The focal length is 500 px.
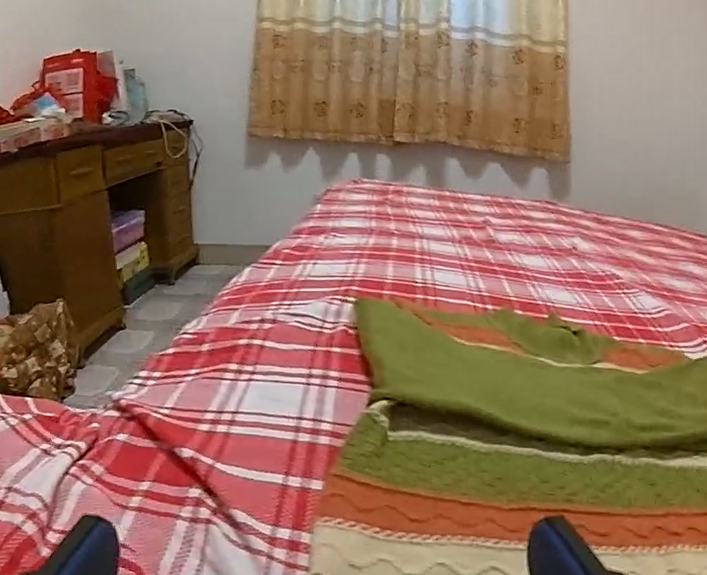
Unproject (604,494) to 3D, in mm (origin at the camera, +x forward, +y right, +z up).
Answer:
(261, 161, -122)

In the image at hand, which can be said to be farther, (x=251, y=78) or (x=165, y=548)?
(x=251, y=78)

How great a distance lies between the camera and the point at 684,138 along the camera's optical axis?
1.95 m

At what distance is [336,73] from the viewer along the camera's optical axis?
2042mm

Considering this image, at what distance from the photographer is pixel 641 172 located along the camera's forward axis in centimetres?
205.1

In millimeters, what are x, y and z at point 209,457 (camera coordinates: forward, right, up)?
(277, -87, -101)

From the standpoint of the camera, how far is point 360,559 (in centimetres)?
21.2

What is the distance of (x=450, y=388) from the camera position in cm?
33.2

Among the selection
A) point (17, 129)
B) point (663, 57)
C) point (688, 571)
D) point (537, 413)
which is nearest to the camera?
point (688, 571)

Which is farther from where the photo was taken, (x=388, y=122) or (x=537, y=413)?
(x=388, y=122)

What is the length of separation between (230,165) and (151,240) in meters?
0.53

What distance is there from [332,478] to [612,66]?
2.37m

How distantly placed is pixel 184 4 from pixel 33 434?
2363 millimetres

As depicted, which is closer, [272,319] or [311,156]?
[272,319]

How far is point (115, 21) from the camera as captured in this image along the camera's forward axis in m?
2.04

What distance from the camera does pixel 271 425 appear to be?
313mm

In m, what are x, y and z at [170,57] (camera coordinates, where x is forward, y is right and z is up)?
(2.102, -0.847, 1.156)

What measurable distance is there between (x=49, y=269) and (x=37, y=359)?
0.30 meters

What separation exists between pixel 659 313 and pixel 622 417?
35.1 cm

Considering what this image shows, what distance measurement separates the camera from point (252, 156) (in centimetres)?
224.4

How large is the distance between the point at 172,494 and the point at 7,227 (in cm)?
147.4

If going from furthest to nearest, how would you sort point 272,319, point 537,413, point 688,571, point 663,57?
point 663,57, point 272,319, point 537,413, point 688,571

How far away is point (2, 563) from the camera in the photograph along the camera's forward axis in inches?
6.47
